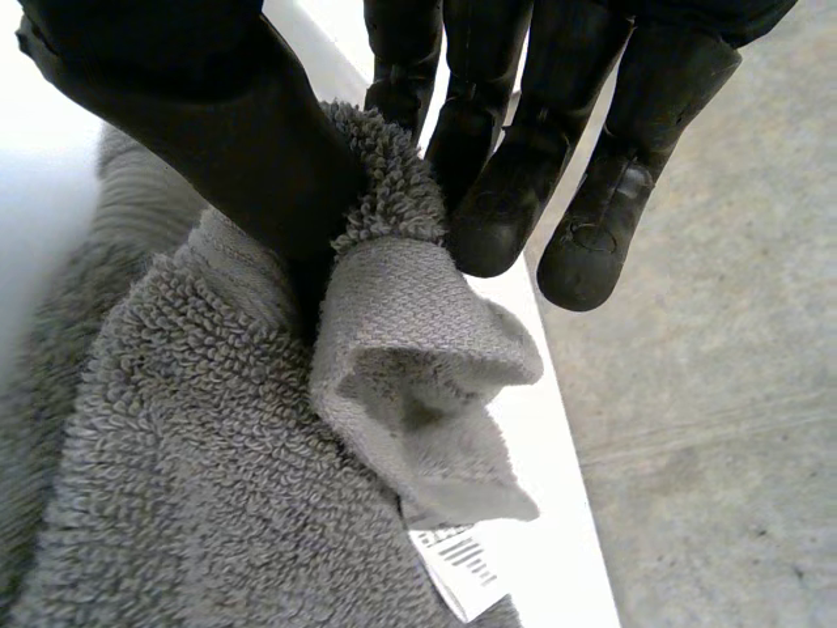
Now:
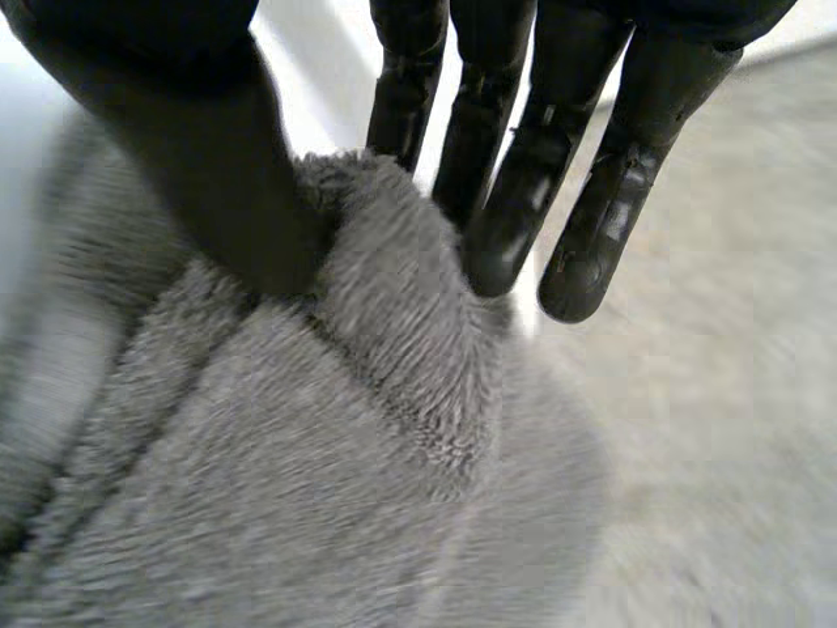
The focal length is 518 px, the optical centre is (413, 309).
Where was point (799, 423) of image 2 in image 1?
[834, 350]
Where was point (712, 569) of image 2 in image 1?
[777, 520]
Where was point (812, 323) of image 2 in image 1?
[823, 245]
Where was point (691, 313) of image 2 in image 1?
[696, 261]
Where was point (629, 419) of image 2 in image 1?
[657, 382]
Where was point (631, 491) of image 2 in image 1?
[675, 455]
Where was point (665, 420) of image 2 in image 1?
[693, 376]
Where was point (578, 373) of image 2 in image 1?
[594, 346]
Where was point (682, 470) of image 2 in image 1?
[722, 423]
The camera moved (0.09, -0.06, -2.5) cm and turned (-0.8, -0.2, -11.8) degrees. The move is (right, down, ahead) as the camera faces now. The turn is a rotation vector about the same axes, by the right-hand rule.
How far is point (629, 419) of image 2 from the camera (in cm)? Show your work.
Match in image 1: (657, 382)
Lens distortion: small
Without the rotation = (657, 382) rotated by (0.8, 0.2, 11.8) degrees = (639, 423)
Shift in x = 639 - 629 = 10 px
Pixels from centre = 639 - 413 = 226 px
Depth = (focal length · move right - pixels from centre · move ahead) / shift = (518 · 0.09 - 226 · (-2.5)) / 10 = (46.62 - (-565)) / 10 = 611.62 / 10 = 61.2 cm
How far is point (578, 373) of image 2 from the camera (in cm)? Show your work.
Match in image 1: (594, 346)
Lens distortion: small
Without the rotation = (594, 346) rotated by (0.8, 0.2, 11.8) degrees = (585, 375)
Shift in x = 585 - 578 = 7 px, too small to triangulate
Depth by eye ≈ 65.6 cm
